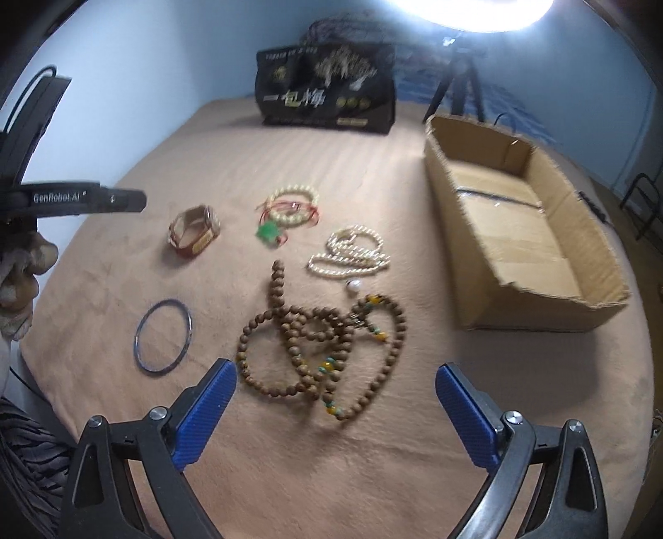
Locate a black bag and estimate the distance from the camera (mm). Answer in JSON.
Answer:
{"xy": [327, 100], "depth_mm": 323}

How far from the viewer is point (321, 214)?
0.240 m

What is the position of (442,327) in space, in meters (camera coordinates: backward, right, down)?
(-0.173, 0.080, 0.028)

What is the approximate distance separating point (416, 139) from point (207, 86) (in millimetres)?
598

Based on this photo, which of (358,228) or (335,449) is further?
(358,228)

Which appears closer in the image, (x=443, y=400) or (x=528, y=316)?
(x=443, y=400)

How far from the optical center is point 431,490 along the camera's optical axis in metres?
0.115

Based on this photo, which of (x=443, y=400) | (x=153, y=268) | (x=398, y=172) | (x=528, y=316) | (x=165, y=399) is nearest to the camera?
(x=443, y=400)

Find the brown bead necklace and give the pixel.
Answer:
[323,344]

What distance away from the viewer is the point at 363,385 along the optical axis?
6.18 inches

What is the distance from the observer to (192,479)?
0.122m

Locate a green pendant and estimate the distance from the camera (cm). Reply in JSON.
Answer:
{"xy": [269, 233], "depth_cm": 22.9}

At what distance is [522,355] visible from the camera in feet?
0.504

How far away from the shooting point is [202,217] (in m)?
0.249

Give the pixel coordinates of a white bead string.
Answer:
(352, 257)

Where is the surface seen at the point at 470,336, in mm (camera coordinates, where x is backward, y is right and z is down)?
(-168, 101, 36)

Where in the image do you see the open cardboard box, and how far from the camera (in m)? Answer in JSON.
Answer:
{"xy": [489, 274], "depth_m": 0.121}

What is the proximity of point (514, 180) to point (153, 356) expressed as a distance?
46.9cm

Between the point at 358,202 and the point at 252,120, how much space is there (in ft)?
1.147

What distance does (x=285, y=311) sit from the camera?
18.3 cm

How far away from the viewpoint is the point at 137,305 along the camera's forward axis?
0.659 ft

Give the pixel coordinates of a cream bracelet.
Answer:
[292, 205]

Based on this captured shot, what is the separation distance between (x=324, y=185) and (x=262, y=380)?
210 millimetres
